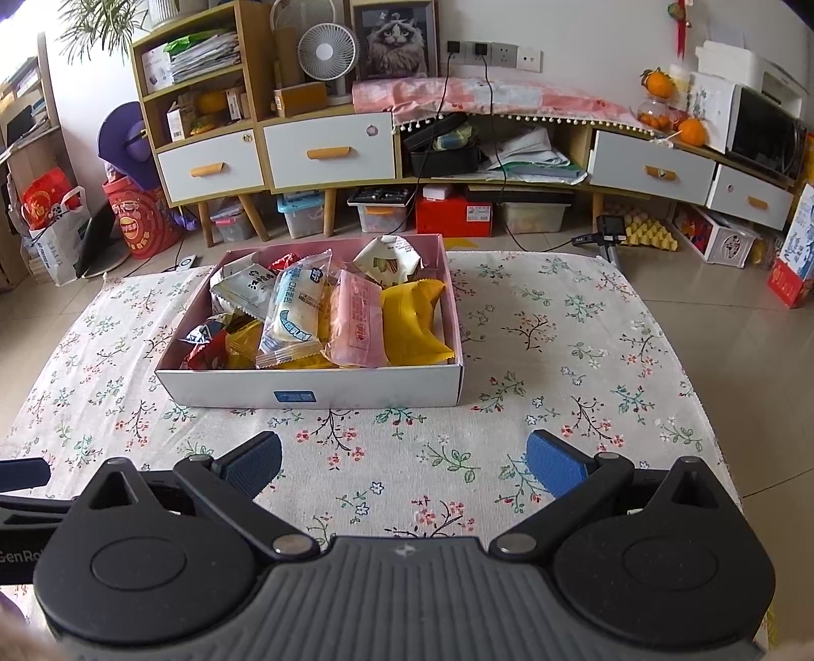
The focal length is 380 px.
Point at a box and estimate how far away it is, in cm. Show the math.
Position in the image: (453, 216)
Endpoints: (415, 215), (492, 215)
Size in pixels = 492 - 415 = 77 px
Real size ~ 22.4 cm
Depth = focal length * real size / size in pixels = 380 * 22.4 / 77 = 110.5 cm
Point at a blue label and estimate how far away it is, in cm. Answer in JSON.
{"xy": [284, 395], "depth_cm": 27.5}
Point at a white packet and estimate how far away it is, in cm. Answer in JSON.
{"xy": [289, 338], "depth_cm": 26.1}
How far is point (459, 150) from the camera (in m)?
0.896
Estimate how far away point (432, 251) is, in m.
0.400
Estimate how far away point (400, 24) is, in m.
0.835
